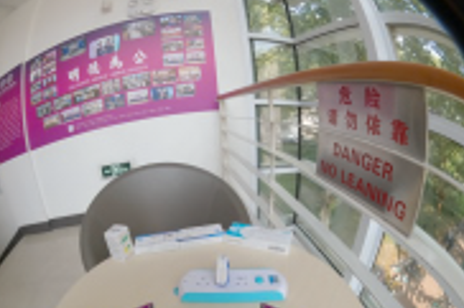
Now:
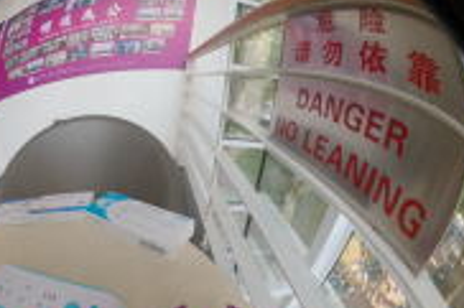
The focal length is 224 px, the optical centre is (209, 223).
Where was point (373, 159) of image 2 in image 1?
[378, 184]
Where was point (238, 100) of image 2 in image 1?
[267, 130]
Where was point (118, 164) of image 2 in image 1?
[192, 202]
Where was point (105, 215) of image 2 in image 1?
[241, 235]
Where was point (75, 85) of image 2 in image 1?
[117, 132]
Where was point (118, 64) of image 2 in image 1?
[156, 110]
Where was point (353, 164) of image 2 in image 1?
[369, 188]
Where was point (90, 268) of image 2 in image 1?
[246, 265]
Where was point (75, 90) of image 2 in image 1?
[118, 137]
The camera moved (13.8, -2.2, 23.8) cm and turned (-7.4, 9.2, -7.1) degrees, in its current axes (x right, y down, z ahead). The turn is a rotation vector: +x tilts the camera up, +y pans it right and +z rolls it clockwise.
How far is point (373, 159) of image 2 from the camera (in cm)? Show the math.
Same point in image 1: (378, 184)
Lens distortion: too large to triangulate
Depth ≈ 20.1 cm
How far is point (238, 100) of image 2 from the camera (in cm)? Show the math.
Same point in image 1: (267, 130)
Lens distortion: too large to triangulate
Depth ≈ 202.4 cm
